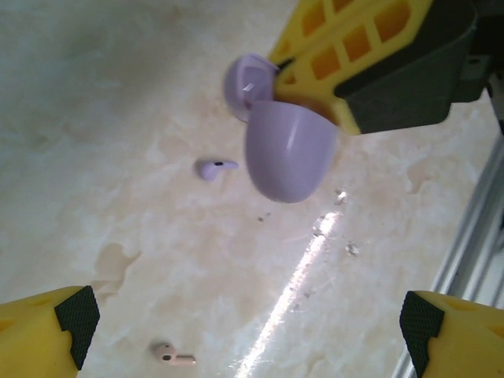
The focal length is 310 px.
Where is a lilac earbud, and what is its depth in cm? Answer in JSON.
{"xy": [209, 169], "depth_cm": 25.0}
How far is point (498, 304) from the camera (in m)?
0.342
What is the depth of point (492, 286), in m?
0.341
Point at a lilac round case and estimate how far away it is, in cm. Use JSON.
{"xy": [289, 139], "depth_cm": 9.3}
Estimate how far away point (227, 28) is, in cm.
27.7
